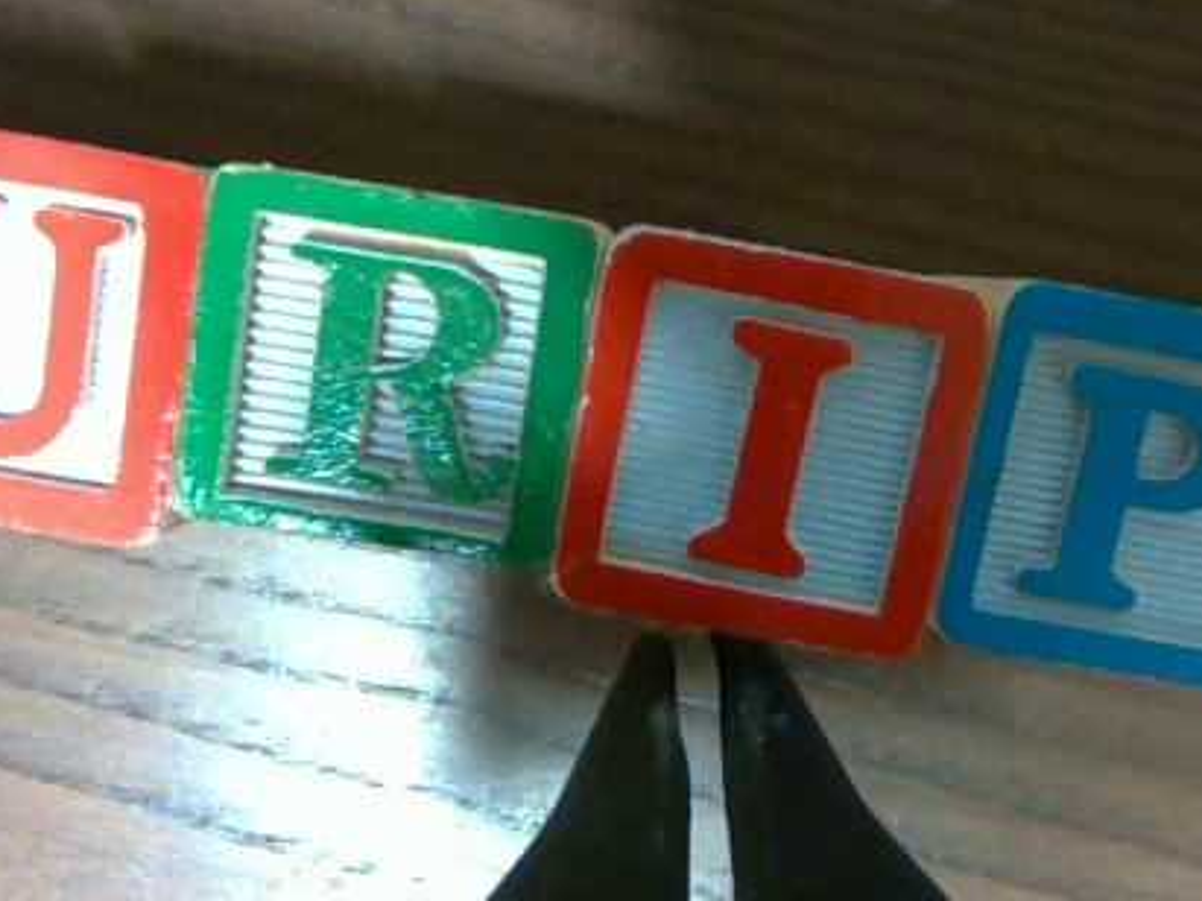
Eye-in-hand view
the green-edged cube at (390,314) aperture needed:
2.9 centimetres
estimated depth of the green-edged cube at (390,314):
7.2 centimetres
